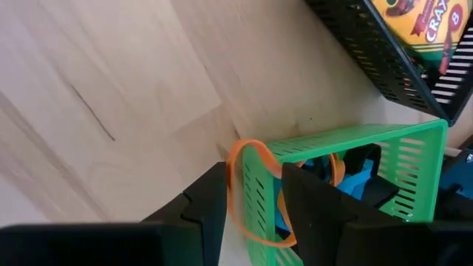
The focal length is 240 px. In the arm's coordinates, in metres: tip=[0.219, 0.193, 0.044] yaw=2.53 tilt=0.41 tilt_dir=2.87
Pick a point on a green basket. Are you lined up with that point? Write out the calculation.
Green basket: pixel (411, 143)
Where the gripper would land: (217, 141)
Offset right in the picture ≈ 0.151 m
Offset up in the picture ≈ -0.009 m
Picture right, in the arm's axes = (cos(yaw), sin(yaw)) = (cos(2.53), sin(2.53)) = (-0.819, 0.574)
Picture up, in the arm's axes = (-sin(yaw), cos(yaw)) = (-0.574, -0.819)
Move = offset right · picture right + offset up · picture up = 0.151 · (-0.819, 0.574) + (-0.009) · (-0.574, -0.819) = (-0.119, 0.094) m
Goal = tip + move = (0.219, 0.193) + (-0.119, 0.094) = (0.100, 0.287) m
Length of the move = √((-0.119)² + 0.094²) = 0.152 m
Lined up (within 0.02 m)? 0.152 ≥ 0.02, so no
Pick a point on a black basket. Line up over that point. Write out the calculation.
Black basket: pixel (373, 41)
Where the gripper would land: (217, 141)
Offset right in the picture ≈ 0.089 m
Offset up in the picture ≈ 0.065 m
Picture right, in the arm's axes = (cos(yaw), sin(yaw)) = (cos(2.53), sin(2.53)) = (-0.819, 0.574)
Picture up, in the arm's axes = (-sin(yaw), cos(yaw)) = (-0.574, -0.819)
Move = offset right · picture right + offset up · picture up = 0.089 · (-0.819, 0.574) + 0.065 · (-0.574, -0.819) = (-0.110, -0.002) m
Goal = tip + move = (0.219, 0.193) + (-0.110, -0.002) = (0.109, 0.191) m
Length of the move = √((-0.110)² + (-0.002)²) = 0.110 m
Lined up already (within 0.02 m)? 0.110 ≥ 0.02, so no
